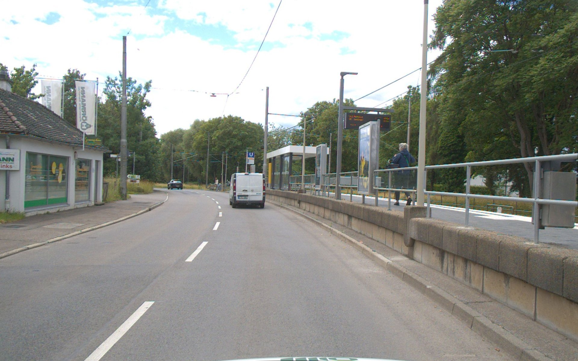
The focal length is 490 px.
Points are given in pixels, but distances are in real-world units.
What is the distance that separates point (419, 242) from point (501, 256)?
10.2ft

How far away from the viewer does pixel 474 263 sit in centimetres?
650

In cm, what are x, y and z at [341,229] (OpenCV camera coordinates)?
(143, 149, 1461)

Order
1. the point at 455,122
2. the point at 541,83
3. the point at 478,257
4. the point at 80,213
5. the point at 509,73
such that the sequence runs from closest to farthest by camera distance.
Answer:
the point at 478,257 → the point at 80,213 → the point at 541,83 → the point at 509,73 → the point at 455,122

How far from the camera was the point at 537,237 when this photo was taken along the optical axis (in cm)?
586

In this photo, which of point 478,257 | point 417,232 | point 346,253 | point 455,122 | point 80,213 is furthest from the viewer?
point 455,122

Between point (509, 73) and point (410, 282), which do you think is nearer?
point (410, 282)

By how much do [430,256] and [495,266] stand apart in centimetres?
253

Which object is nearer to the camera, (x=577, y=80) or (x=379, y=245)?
(x=379, y=245)

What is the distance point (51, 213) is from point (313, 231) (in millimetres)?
10078

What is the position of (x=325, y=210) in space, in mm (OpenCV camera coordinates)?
(1262, 1243, 19296)

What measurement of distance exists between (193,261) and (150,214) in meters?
14.7

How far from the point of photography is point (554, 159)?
4.95 meters

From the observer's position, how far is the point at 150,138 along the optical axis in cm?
5759

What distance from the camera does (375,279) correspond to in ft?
25.6

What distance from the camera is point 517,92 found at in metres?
30.1

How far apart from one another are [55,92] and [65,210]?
14162 mm

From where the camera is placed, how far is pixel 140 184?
154 feet

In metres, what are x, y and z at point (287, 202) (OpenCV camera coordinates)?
(-0.36, 1.47, 30.25)

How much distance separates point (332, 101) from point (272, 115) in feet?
97.9

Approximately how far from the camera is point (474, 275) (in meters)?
6.50

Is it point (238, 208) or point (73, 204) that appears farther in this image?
point (238, 208)

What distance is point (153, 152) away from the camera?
56634mm
